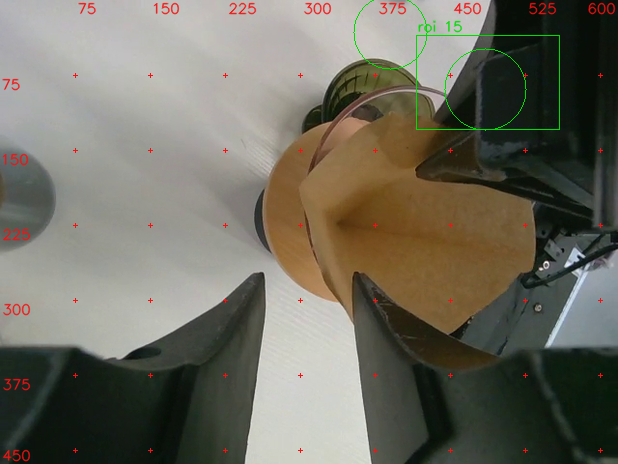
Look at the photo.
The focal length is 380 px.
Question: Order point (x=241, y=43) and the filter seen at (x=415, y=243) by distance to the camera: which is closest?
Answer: filter seen at (x=415, y=243)

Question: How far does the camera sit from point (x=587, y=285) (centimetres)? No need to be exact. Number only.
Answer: 51

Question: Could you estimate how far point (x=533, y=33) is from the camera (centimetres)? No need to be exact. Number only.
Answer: 9

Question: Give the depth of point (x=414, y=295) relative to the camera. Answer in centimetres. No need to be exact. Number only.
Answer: 18

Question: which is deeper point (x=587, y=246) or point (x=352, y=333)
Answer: point (x=587, y=246)

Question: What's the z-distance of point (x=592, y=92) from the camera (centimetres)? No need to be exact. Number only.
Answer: 7

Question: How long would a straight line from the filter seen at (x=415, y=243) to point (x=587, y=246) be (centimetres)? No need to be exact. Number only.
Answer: 43

